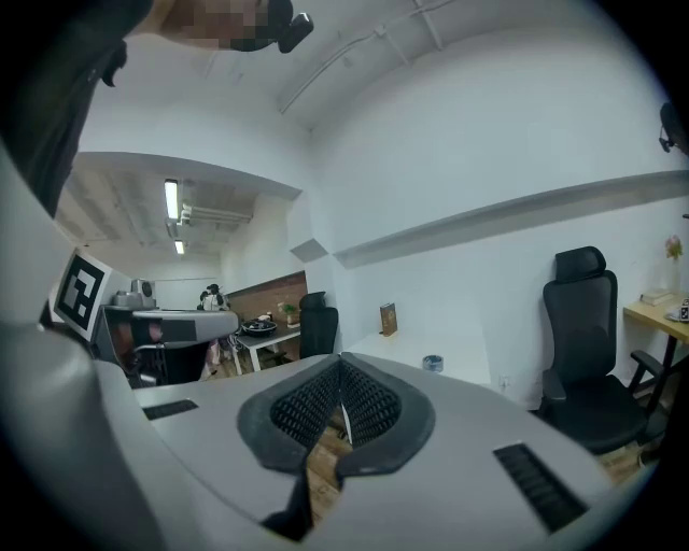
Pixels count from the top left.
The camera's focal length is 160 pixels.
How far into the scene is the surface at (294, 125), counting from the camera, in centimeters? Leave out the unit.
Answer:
148.1
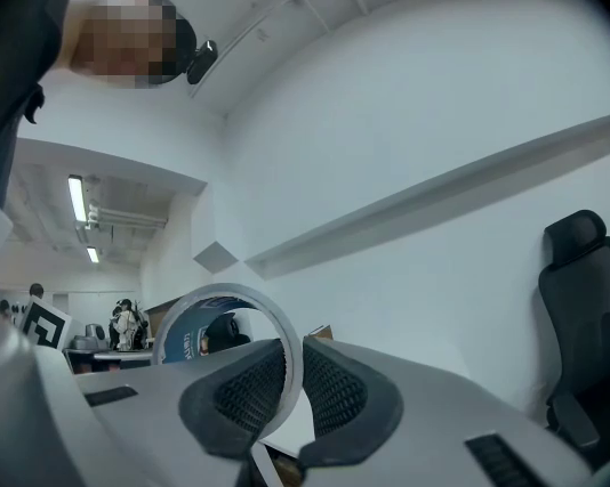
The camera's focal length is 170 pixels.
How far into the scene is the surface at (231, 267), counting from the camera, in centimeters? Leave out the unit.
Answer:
113.5
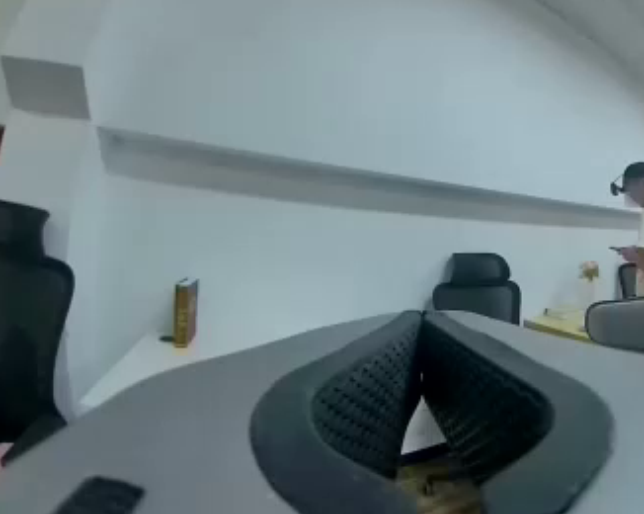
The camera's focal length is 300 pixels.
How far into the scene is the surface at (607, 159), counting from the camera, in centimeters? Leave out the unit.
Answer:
155.7
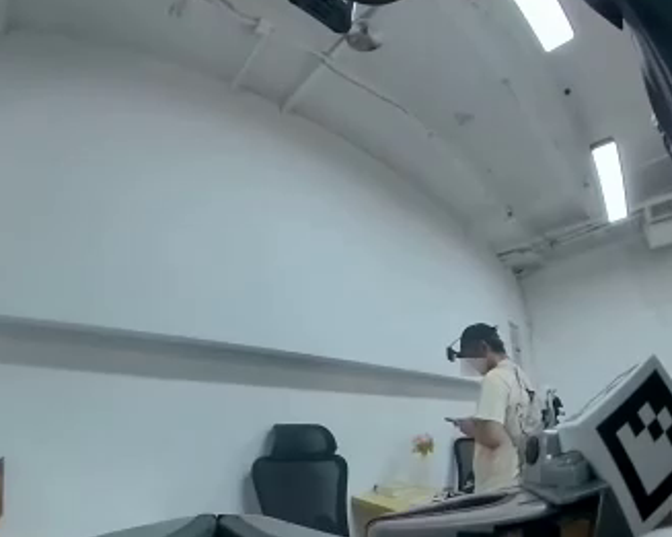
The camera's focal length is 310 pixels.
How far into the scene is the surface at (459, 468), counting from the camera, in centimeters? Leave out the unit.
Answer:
232.1
